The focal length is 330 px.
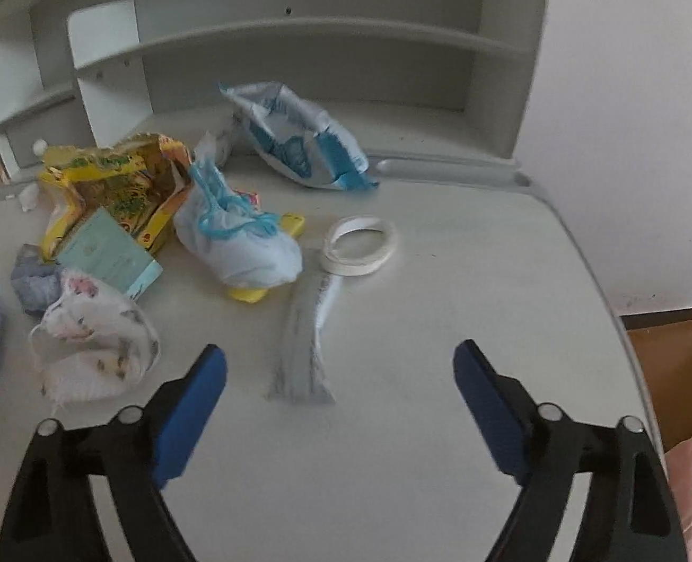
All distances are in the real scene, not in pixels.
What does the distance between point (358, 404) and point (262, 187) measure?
185mm

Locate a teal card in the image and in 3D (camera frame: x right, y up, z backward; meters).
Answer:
(110, 254), at (-0.152, 0.015, -0.170)

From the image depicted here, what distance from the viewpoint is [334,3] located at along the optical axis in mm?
298

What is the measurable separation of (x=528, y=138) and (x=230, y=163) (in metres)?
0.48

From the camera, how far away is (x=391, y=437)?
130 mm

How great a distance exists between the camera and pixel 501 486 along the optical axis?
0.367ft

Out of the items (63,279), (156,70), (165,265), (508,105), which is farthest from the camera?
(156,70)

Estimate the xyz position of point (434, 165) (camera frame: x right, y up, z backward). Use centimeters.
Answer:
(8.3, 10.8, -28.5)

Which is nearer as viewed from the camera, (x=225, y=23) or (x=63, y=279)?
(x=63, y=279)

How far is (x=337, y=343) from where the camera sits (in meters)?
0.16

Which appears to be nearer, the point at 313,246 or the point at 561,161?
the point at 313,246

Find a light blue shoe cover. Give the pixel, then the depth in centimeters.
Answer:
(238, 233), 14.1 centimeters

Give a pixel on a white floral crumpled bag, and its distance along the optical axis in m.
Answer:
(94, 333), 0.130 m

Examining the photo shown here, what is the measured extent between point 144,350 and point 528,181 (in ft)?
1.13

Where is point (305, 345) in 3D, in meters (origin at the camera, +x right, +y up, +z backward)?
(-0.020, -0.032, -0.158)

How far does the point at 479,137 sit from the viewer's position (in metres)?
0.34

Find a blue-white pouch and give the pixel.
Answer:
(297,138)

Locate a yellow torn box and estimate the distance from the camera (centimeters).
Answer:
(116,185), 19.2 centimeters

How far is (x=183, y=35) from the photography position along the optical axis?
0.21 metres

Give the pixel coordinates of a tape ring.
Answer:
(360, 244)

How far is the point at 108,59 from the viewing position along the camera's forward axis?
21.3 centimetres

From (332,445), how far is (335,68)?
426 millimetres

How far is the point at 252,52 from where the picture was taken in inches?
13.52
